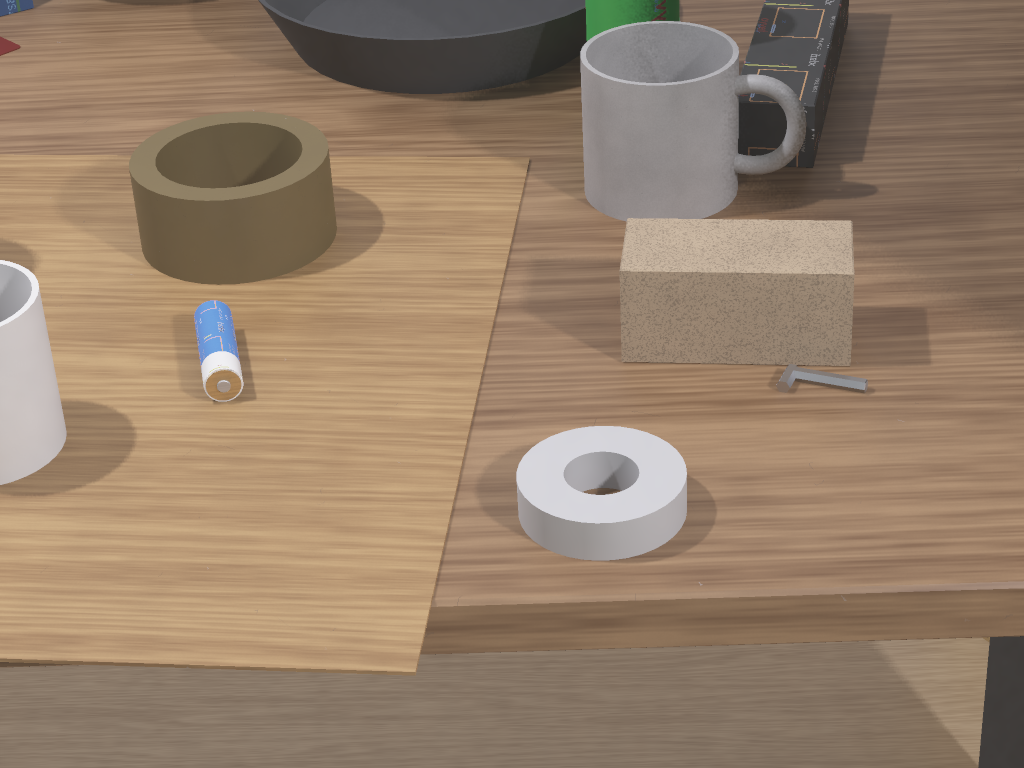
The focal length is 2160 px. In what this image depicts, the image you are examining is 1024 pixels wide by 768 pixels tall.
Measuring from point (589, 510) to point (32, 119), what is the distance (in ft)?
1.794

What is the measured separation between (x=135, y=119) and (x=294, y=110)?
0.309 feet

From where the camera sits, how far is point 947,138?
1.201m

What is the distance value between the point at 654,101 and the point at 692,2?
30.9cm

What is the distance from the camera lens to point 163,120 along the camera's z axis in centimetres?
127.1

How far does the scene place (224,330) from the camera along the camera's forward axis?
102.4 cm

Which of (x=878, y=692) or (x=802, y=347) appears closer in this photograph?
(x=802, y=347)

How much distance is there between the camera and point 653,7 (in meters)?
1.196

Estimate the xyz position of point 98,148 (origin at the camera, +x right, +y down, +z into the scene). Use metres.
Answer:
(-0.238, -0.136, 1.243)

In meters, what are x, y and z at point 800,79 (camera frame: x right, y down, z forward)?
(0.159, -0.167, 1.186)

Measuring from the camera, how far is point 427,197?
1.167m

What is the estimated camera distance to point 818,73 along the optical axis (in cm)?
119.1

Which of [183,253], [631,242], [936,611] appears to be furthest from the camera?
[183,253]

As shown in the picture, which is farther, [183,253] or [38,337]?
[183,253]

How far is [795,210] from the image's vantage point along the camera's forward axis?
3.734 ft

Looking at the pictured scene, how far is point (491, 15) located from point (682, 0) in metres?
0.124

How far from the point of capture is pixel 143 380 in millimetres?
1022
